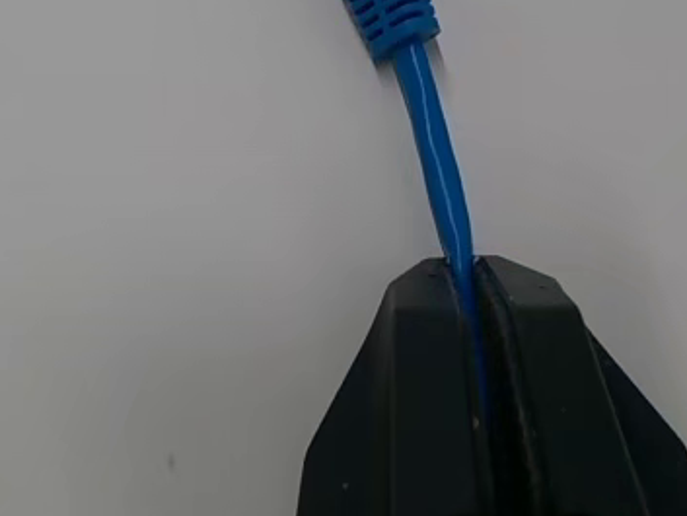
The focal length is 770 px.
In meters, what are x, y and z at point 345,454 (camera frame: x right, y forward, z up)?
(0.000, 0.068, -0.017)

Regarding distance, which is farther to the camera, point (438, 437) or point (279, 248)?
point (279, 248)

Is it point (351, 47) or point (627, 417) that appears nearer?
point (627, 417)

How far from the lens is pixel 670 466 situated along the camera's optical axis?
6.5cm

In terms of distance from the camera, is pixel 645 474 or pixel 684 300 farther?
pixel 684 300

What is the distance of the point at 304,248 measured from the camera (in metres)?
0.108

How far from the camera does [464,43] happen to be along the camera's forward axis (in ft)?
0.385

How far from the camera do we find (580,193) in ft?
0.368

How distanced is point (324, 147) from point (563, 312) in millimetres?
48

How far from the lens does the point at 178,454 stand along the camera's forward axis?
104 millimetres

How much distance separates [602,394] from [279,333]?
0.164 ft

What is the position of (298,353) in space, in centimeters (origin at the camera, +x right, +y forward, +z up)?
(-0.6, 10.6, -1.3)

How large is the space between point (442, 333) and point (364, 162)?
4.3 centimetres

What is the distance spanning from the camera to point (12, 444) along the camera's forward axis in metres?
0.103

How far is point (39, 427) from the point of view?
4.07 inches

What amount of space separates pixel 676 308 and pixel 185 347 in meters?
0.069

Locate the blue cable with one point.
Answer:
(433, 164)

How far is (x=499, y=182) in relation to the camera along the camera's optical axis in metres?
0.112
